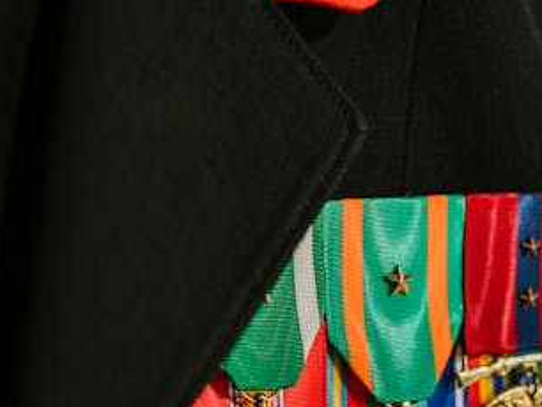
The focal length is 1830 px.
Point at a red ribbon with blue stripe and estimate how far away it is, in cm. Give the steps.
Pixel: (526, 271)
Endpoints: (512, 351), (541, 193)
Apparent span = √((541 - 512)² + (351 - 193)²) = 161 px
True span ≈ 4.2 cm
Distance = focal length × true span / apparent span = 1830 × 4.2 / 161 = 47.7 cm
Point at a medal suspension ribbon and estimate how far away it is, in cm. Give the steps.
Pixel: (394, 289)
Endpoints: (390, 199), (399, 402)
Apparent span = √((399 - 390)² + (402 - 199)²) = 203 px
True span ≈ 5.1 cm
Distance = focal length × true span / apparent span = 1830 × 5.1 / 203 = 46.0 cm
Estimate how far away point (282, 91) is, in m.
0.421
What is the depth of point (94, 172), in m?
0.399
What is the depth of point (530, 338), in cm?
48.0
